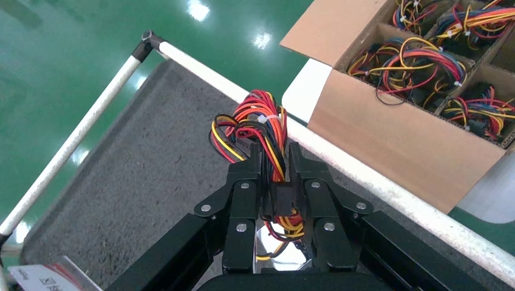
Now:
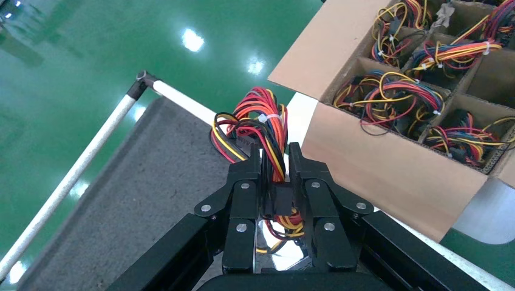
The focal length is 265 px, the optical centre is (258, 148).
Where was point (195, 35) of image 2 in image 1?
[200, 3]
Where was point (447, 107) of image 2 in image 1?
[469, 79]
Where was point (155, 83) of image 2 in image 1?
[161, 44]
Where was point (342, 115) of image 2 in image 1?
[357, 84]
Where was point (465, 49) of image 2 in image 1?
[498, 14]
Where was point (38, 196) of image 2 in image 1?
[41, 160]
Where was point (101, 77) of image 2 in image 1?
[103, 42]
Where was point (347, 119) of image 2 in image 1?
[361, 88]
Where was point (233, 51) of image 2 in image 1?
[240, 20]
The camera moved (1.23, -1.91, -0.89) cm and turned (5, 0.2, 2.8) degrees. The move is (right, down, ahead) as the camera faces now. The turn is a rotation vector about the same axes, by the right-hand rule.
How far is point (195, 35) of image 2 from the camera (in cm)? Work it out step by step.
Same point in image 1: (200, 3)
Lens distortion: small
Corrected for the turn = (200, 3) rotated by (-5, -0.2, -2.8) degrees = (195, 34)
Shift in y = 34 - 35 = -1 px, too small to triangulate
Estimated depth ~ 192.4 cm
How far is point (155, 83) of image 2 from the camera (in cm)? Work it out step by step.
Same point in image 1: (161, 44)
Lens distortion: small
Corrected for the turn = (161, 44) rotated by (-5, -0.2, -2.8) degrees = (158, 74)
Shift in y = 74 - 83 = -9 px, too small to triangulate
Estimated depth ~ 65.4 cm
